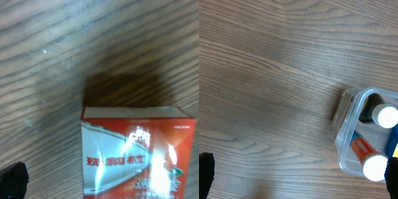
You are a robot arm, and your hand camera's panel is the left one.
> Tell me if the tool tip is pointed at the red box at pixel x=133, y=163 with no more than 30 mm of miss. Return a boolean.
true
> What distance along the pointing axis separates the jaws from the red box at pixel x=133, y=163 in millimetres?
around 11 mm
